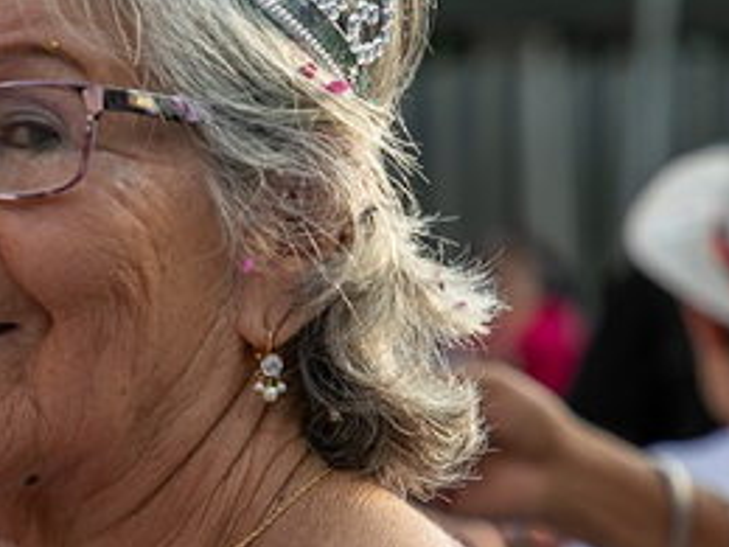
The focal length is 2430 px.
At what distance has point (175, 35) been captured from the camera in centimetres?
175

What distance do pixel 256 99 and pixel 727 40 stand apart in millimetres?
8236

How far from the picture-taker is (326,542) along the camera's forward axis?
1.75 meters

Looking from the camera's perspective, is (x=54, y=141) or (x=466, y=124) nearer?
(x=54, y=141)

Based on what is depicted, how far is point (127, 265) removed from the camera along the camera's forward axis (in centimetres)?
175

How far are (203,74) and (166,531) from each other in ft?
1.11

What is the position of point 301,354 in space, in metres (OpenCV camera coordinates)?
(-0.05, 0.06, 1.86)

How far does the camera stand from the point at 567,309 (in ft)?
28.4

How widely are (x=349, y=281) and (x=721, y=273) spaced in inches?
75.6

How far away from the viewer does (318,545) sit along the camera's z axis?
175cm

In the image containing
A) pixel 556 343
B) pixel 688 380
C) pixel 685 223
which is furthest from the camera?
pixel 556 343

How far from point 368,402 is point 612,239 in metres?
7.75

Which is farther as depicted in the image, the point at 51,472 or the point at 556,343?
the point at 556,343

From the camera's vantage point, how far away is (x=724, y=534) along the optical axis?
284 cm

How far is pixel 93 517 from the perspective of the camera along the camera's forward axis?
1818 millimetres

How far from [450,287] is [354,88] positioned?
0.23 m

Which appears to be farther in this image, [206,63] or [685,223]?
[685,223]

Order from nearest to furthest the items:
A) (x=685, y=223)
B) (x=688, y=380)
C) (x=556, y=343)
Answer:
1. (x=685, y=223)
2. (x=688, y=380)
3. (x=556, y=343)

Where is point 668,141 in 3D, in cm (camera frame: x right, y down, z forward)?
(103, -45, 834)

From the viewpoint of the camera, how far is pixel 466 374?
6.97 feet

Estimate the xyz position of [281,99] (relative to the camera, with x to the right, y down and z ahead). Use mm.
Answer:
(-61, -128, 1784)

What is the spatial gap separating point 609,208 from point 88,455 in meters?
7.83

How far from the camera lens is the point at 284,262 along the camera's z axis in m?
1.82
